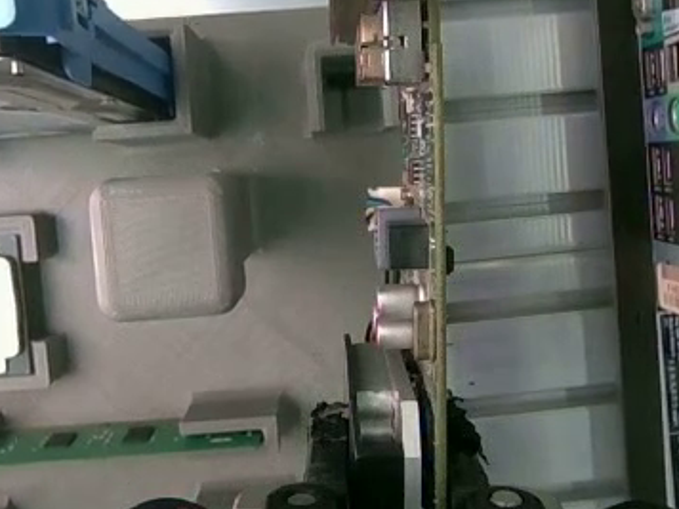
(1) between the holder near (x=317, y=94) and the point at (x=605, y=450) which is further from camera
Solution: point at (x=605, y=450)
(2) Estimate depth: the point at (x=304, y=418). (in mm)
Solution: 301
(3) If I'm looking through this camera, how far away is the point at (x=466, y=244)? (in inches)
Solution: 11.8
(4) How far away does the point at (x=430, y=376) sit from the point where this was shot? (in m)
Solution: 0.136
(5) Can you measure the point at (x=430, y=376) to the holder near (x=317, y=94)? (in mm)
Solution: 136
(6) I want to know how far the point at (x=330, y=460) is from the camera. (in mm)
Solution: 128
